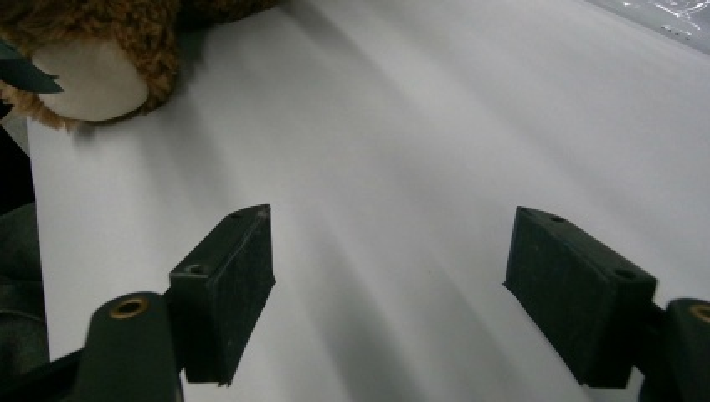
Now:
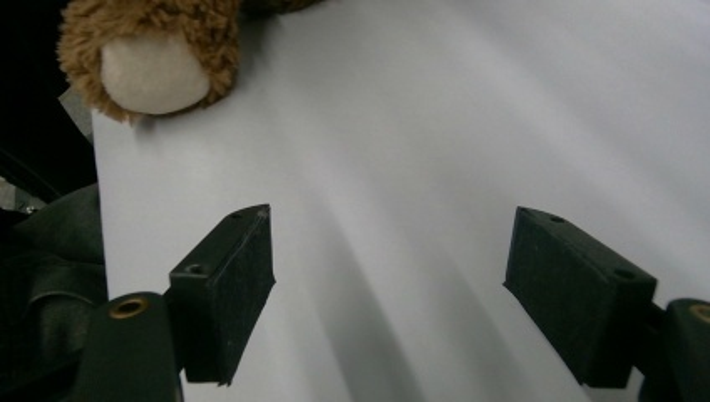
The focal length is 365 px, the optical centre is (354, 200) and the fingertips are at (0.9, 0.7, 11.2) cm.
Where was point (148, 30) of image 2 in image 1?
[79, 37]
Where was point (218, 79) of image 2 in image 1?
[156, 85]
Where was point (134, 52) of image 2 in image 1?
[66, 59]
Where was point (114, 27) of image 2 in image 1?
[43, 34]
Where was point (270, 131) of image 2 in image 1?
[226, 135]
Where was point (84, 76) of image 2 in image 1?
[14, 83]
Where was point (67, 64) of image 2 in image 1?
out of view
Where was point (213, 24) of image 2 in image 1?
[147, 31]
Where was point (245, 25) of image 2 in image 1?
[184, 35]
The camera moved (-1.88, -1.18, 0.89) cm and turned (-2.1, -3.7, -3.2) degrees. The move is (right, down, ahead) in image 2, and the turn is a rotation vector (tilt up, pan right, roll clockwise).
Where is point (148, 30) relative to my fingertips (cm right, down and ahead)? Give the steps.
Match in image 1: (79, 37)
Lens distortion: small
Without the rotation = (79, 37) rotated by (2.1, 3.7, 3.2) degrees = (119, 14)
Disparity in x = 119 - 148 = -29 px
Pixels from centre = 119 - 354 = -235 px
Depth = (focal length * move right - pixels from centre * move ahead) / disparity = (365 * (-1.88) - (-235) * 0.89) / (-29) = (-686.2 - (-209.15)) / (-29) = -477.05 / (-29) = 16.4 cm
Right of the camera ~ -9.4 cm
Down from the camera ~ -7.7 cm
Offset = (right, down, depth) - fingertips = (-9.4, -7.7, 16.4) - (0.9, 0.7, 11.2) = (-10.3, -8.4, 5.2) cm
Is that point where the fingertips would close? no
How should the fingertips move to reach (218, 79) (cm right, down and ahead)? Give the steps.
Match in image 1: (156, 85)
Lens distortion: small
Without the rotation = (156, 85) rotated by (2.1, 3.7, 3.2) degrees = (190, 64)
Disparity in x = 190 - 218 = -28 px
Pixels from centre = 190 - 354 = -164 px
Depth = (focal length * move right - pixels from centre * move ahead) / disparity = (365 * (-1.88) - (-164) * 0.89) / (-28) = (-686.2 - (-145.96)) / (-28) = -540.24 / (-28) = 19.3 cm
Right of the camera = (x - centre x) * depth / focal length = (218 - 354) * 19.3 / 365 = -7.2 cm
Down from the camera = (y - centre y) * depth / focal length = (79 - 200) * 19.3 / 365 = -6.4 cm
Offset = (right, down, depth) - fingertips = (-7.2, -6.4, 19.3) - (0.9, 0.7, 11.2) = (-8.1, -7.1, 8.1) cm
Is that point where the fingertips would close? no
